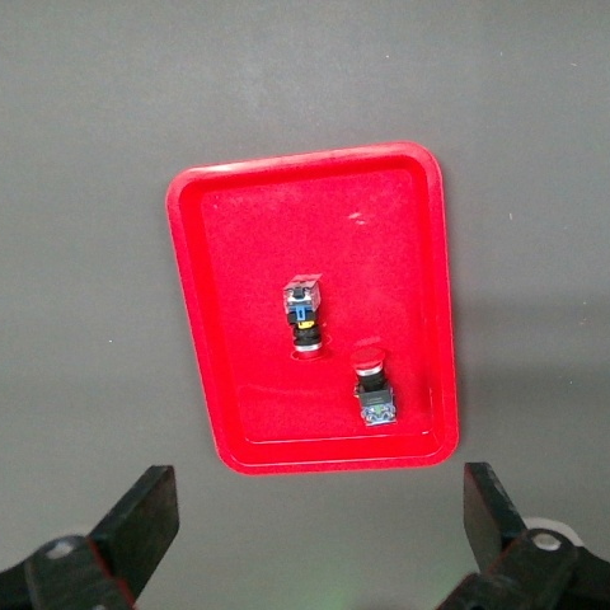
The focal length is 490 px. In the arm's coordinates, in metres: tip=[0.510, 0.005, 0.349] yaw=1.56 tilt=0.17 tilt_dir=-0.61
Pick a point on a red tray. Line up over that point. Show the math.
Red tray: at (262, 229)
Spot straight below the gripper: (376, 291)
Gap right in the image ≈ -0.116 m
Gap up in the image ≈ 0.066 m
Image right, in the arm's axes = (cos(yaw), sin(yaw)) = (cos(1.56), sin(1.56)) = (0.011, 1.000)
Image up, in the arm's axes = (-sin(yaw), cos(yaw)) = (-1.000, 0.011)
Move = gap right * image right + gap up * image up = -0.116 * (0.011, 1.000) + 0.066 * (-1.000, 0.011) = (-0.067, -0.115) m
Target = tip + move = (0.510, 0.005) + (-0.067, -0.115) = (0.443, -0.110) m
Length of the move = sqrt((-0.067)^2 + (-0.115)^2) = 0.133 m
Lined up before moving (within 0.02 m)? 0.133 >= 0.02, so no
